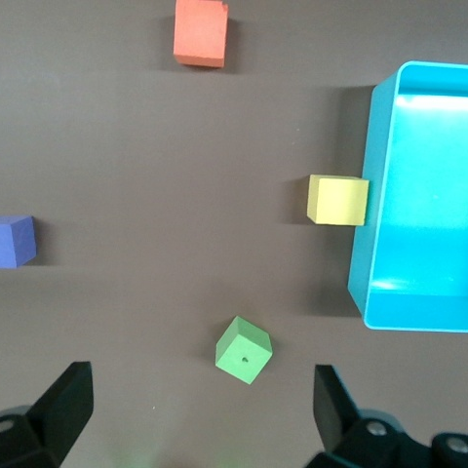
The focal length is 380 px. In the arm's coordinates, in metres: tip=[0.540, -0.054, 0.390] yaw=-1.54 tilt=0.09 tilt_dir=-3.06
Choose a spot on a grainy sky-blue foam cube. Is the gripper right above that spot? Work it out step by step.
Grainy sky-blue foam cube: pixel (0, 241)
Where the gripper would land: (220, 219)
Offset right in the image: about -0.290 m
Offset up in the image: about -0.014 m
Image right, in the arm's axes = (cos(yaw), sin(yaw)) = (cos(-1.54), sin(-1.54)) = (0.031, -1.000)
Image up, in the arm's axes = (-sin(yaw), cos(yaw)) = (1.000, 0.031)
Move = offset right * image right + offset up * image up = -0.290 * (0.031, -1.000) + (-0.014) * (1.000, 0.031) = (-0.023, 0.290) m
Target = tip + move = (0.540, -0.054) + (-0.023, 0.290) = (0.517, 0.236) m
Distance to move = sqrt((-0.023)^2 + 0.290^2) = 0.291 m
Lined up (within 0.02 m)? 0.291 >= 0.02, so no
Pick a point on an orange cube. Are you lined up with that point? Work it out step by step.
Orange cube: pixel (200, 19)
Where the gripper would land: (220, 219)
Offset right in the image: about -0.017 m
Offset up in the image: about 0.249 m
Image right, in the arm's axes = (cos(yaw), sin(yaw)) = (cos(-1.54), sin(-1.54)) = (0.031, -1.000)
Image up, in the arm's axes = (-sin(yaw), cos(yaw)) = (1.000, 0.031)
Move = offset right * image right + offset up * image up = -0.017 * (0.031, -1.000) + 0.249 * (1.000, 0.031) = (0.248, 0.025) m
Target = tip + move = (0.540, -0.054) + (0.248, 0.025) = (0.788, -0.029) m
Distance to move = sqrt(0.248^2 + 0.025^2) = 0.249 m
Lined up (within 0.02 m)? 0.249 >= 0.02, so no
